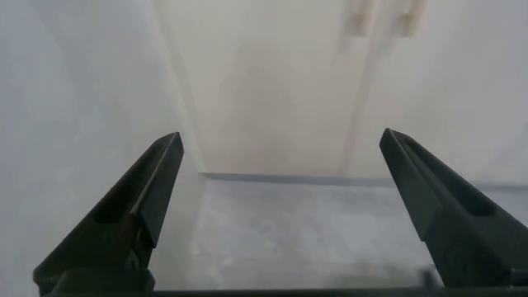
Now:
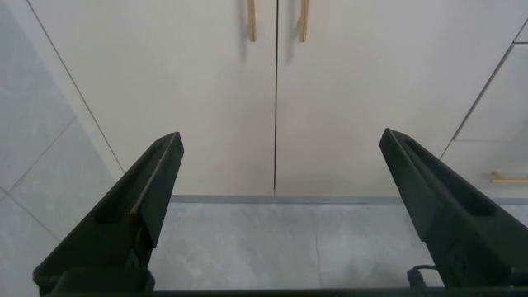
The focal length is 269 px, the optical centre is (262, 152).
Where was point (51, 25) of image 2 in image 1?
[172, 21]
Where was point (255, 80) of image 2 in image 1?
[348, 72]
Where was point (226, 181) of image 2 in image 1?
[297, 163]
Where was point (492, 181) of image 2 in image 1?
out of view
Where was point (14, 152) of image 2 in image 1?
[141, 135]
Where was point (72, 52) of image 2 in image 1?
[185, 45]
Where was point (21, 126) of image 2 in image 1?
[144, 112]
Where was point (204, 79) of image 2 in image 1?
[300, 71]
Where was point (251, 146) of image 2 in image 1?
[328, 132]
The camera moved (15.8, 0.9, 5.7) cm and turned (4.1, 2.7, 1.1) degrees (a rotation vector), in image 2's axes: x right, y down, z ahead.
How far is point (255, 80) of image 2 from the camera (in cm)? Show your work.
Match in image 1: (348, 72)
Lens distortion: small
Without the rotation = (348, 72) rotated by (-4.1, -2.7, -1.1) degrees = (331, 92)
Shift in x = 331 - 255 = 76 px
Pixels from centre = 331 - 262 = 69 px
Depth = (focal length * move right - pixels from centre * move ahead) / shift = (269 * 15.8 - 69 * 5.7) / 76 = (4250.2 - 393.3) / 76 = 3856.9 / 76 = 50.7 cm
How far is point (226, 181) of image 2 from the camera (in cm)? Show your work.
Match in image 1: (297, 163)
Lens distortion: small
Without the rotation = (297, 163) rotated by (-4.1, -2.7, -1.1) degrees = (285, 182)
Shift in x = 285 - 226 = 59 px
Pixels from centre = 285 - 262 = 23 px
Depth = (focal length * move right - pixels from centre * move ahead) / shift = (269 * 15.8 - 23 * 5.7) / 59 = (4250.2 - 131.1) / 59 = 4119.1 / 59 = 69.8 cm
